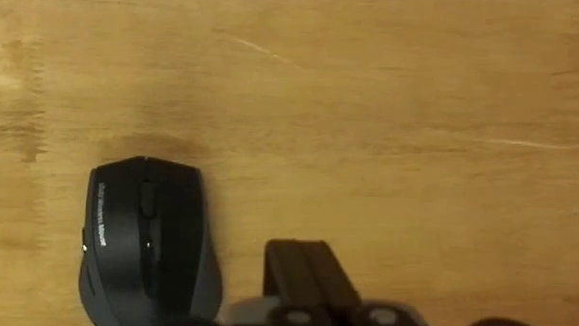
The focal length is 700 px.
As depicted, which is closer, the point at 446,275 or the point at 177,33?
the point at 177,33

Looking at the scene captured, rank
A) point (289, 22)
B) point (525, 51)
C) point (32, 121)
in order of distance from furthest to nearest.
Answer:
point (525, 51)
point (289, 22)
point (32, 121)

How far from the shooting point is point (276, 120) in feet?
1.166

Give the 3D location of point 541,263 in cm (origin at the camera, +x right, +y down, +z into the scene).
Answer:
(13.1, 5.4, 39.9)

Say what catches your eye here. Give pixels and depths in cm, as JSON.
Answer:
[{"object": "mouse", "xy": [144, 239], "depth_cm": 32.2}]

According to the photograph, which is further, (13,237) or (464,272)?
(464,272)

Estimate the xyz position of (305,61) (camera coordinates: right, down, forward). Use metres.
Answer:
(0.007, -0.049, 0.355)

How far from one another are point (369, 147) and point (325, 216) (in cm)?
4.1

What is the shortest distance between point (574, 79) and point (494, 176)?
0.202ft

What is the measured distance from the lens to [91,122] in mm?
334

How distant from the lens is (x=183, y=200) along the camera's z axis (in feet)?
1.074

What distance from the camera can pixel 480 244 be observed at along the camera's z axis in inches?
15.35

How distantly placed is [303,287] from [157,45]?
0.723 feet

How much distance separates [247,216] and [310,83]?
7.3 cm

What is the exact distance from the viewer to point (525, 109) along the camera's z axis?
0.385 m

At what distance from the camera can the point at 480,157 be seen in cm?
38.3

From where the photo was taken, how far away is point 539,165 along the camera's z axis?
1.283 ft

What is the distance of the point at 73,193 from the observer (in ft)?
1.106
